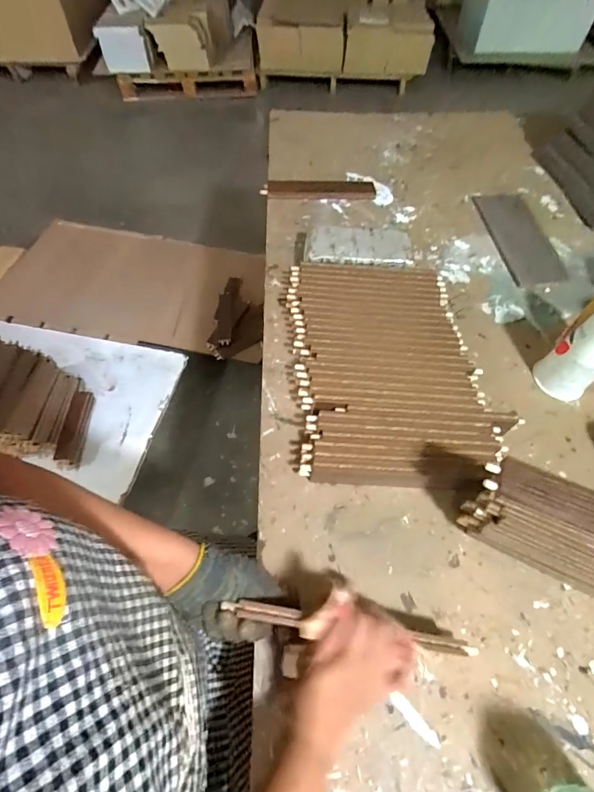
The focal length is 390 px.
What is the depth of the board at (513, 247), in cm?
84.5
